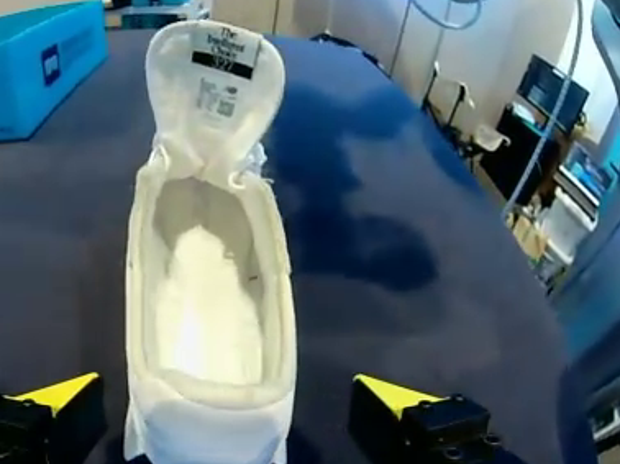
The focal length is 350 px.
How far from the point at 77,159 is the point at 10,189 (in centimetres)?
8.5

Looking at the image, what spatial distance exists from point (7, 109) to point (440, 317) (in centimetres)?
52.9

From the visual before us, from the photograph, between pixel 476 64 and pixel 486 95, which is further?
pixel 486 95

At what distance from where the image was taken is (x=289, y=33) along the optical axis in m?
2.029

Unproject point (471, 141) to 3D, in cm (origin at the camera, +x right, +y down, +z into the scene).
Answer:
(107.8, -57.9, 204.4)

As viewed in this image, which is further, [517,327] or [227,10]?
[227,10]

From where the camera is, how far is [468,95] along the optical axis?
1742 mm

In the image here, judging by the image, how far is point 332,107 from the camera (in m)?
0.549

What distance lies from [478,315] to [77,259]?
14.05 inches

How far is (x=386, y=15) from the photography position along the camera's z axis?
1821mm

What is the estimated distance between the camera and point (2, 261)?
0.202 meters

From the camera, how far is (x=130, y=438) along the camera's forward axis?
0.148 m

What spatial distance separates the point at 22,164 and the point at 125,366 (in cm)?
28.8

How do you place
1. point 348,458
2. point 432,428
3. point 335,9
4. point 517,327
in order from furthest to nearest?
1. point 335,9
2. point 517,327
3. point 348,458
4. point 432,428

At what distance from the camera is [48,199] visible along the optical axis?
0.865ft

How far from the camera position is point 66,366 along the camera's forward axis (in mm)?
169

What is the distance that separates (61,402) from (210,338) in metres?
0.134

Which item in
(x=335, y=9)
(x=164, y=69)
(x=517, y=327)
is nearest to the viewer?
(x=164, y=69)

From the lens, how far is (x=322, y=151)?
43.0cm

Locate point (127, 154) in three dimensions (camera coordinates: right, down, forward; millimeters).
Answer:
(-198, -89, 339)

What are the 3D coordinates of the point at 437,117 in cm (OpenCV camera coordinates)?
(89.7, -76.9, 217.6)

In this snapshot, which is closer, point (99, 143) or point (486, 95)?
point (99, 143)

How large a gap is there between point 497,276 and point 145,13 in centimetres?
196.2
